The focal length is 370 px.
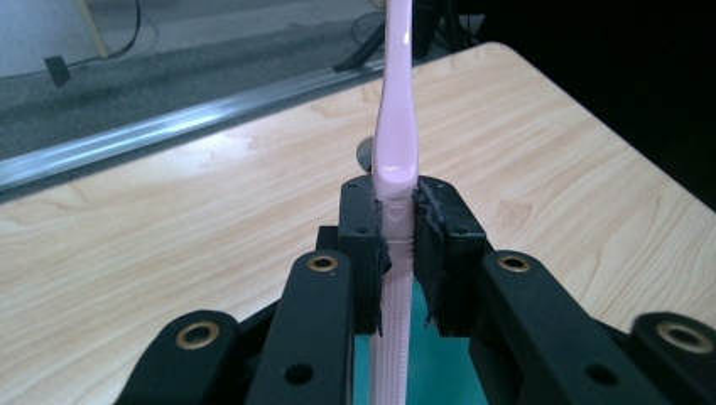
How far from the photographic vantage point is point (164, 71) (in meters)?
1.275

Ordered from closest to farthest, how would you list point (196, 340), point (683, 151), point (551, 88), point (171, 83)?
point (196, 340), point (551, 88), point (683, 151), point (171, 83)

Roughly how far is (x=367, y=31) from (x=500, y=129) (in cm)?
149.7

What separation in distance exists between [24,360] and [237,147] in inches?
7.28

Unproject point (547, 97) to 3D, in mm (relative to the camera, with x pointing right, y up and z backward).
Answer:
(219, 123, -421)

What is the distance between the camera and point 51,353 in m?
0.197

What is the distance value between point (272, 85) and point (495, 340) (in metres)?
1.307

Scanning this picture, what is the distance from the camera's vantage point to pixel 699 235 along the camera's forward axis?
338 millimetres

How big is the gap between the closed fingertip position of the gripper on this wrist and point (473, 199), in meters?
0.221

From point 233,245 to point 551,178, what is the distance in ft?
0.950

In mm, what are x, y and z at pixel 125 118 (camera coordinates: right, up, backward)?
(-720, 260, -1127)

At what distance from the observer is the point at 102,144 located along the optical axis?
3.212ft

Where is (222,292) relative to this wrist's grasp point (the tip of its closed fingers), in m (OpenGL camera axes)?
(-0.096, -0.055, -0.120)

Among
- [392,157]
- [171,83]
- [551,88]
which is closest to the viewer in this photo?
[392,157]

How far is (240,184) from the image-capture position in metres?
0.281

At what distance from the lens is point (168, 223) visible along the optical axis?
25.2 cm

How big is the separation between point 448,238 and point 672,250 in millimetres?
359

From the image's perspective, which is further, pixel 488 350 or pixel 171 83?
pixel 171 83

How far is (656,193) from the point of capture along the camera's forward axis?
1.183ft

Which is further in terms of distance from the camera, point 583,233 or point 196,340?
point 583,233

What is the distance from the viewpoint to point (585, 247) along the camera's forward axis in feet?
1.004

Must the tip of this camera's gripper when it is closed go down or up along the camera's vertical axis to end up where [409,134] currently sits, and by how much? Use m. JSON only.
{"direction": "up", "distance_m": 0.021}

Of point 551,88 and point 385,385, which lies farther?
point 551,88

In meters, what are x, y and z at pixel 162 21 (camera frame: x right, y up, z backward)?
(-0.759, 0.707, -1.413)

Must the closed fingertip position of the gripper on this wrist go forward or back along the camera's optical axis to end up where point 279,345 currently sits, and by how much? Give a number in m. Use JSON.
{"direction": "back", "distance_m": 0.058}

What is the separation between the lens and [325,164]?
1.009ft

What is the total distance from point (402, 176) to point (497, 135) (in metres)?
0.302
